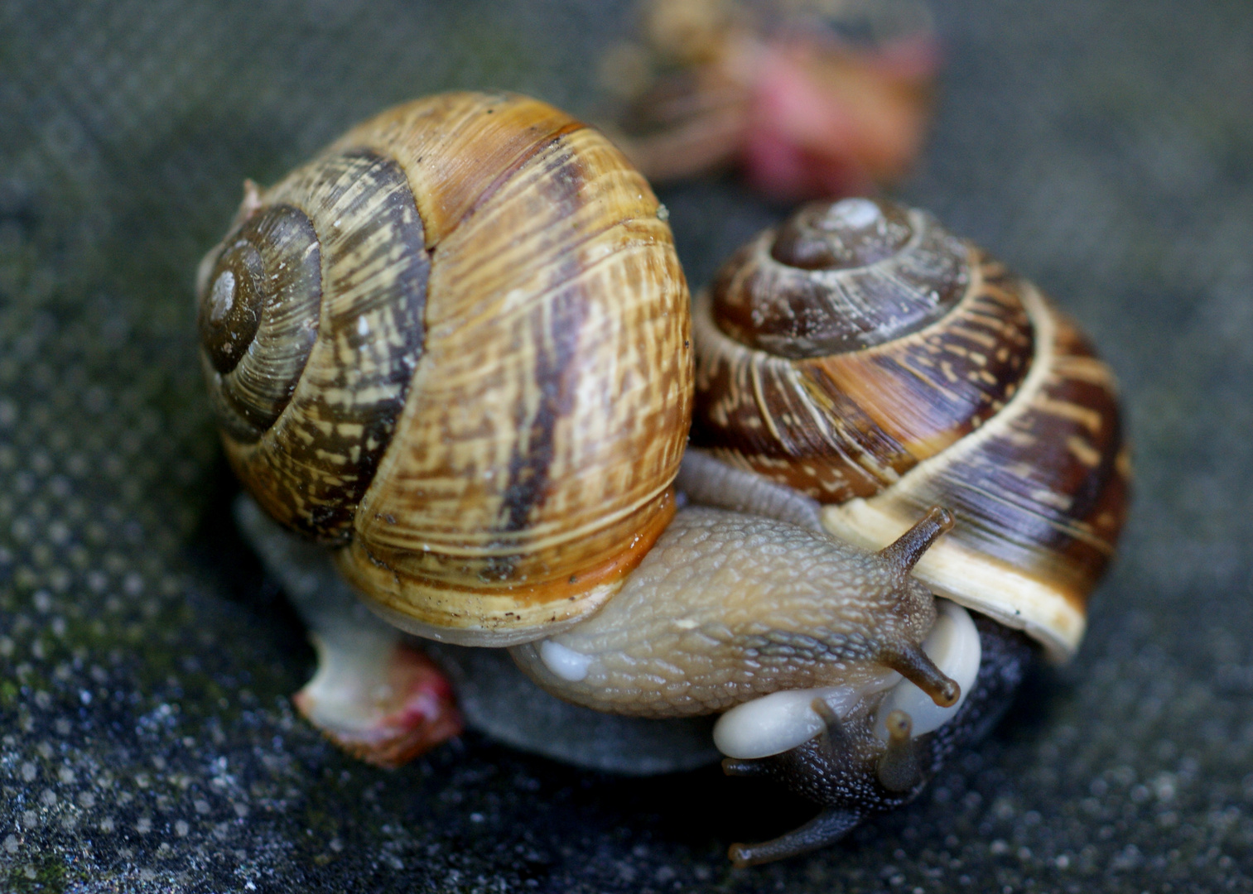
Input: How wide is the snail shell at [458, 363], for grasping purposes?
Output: About 0.8 inches
